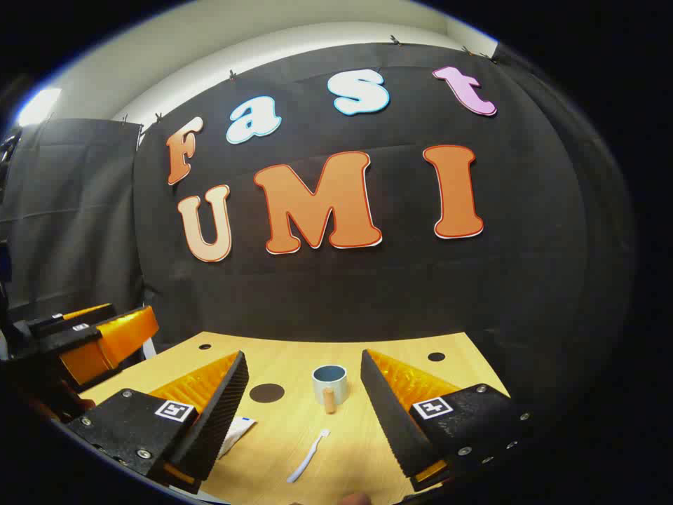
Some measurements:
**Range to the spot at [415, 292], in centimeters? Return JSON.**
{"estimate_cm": 64.5}

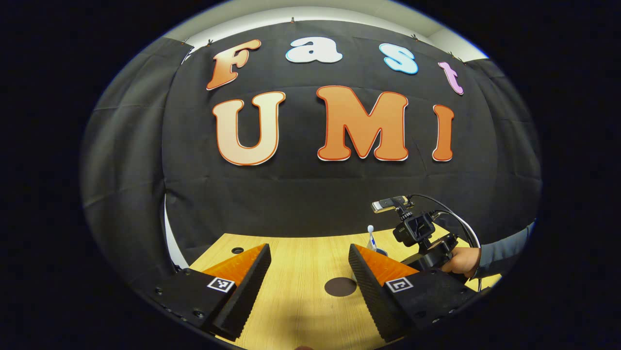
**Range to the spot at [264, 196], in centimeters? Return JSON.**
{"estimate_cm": 59.3}

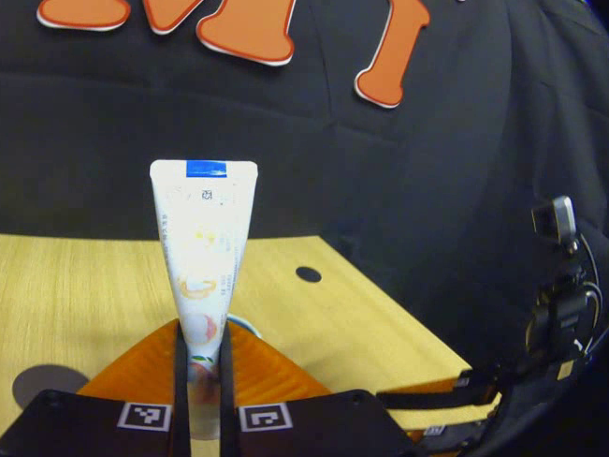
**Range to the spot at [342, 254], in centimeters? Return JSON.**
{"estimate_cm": 85.5}

